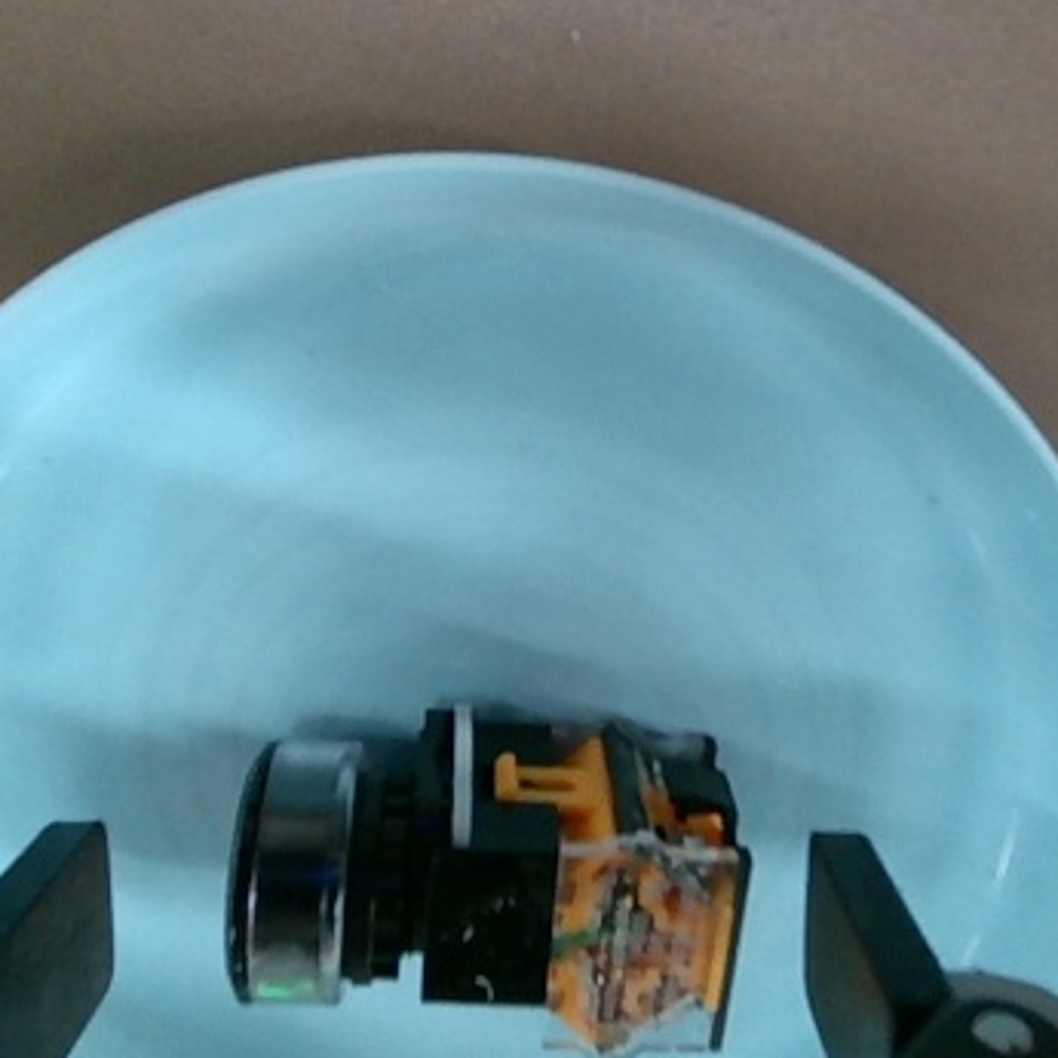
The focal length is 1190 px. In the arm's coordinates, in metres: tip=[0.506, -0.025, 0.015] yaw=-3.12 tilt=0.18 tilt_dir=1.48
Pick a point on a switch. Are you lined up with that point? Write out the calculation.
Switch: at (495, 900)
Going straight down, the gripper lands at: (469, 860)
Offset right in the image ~ 0.004 m
Offset up in the image ~ 0.003 m
Image right, in the arm's axes = (cos(yaw), sin(yaw)) = (cos(-3.12), sin(-3.12)) = (-1.000, -0.022)
Image up, in the arm's axes = (-sin(yaw), cos(yaw)) = (0.022, -1.000)
Move = offset right * image right + offset up * image up = 0.004 * (-1.000, -0.022) + 0.003 * (0.022, -1.000) = (-0.004, -0.003) m
Goal = tip + move = (0.506, -0.025) + (-0.004, -0.003) = (0.502, -0.028) m
Length of the move = sqrt((-0.004)**2 + (-0.003)**2) = 0.005 m
Lined up (within 0.02 m)? 0.005 < 0.02, so yes
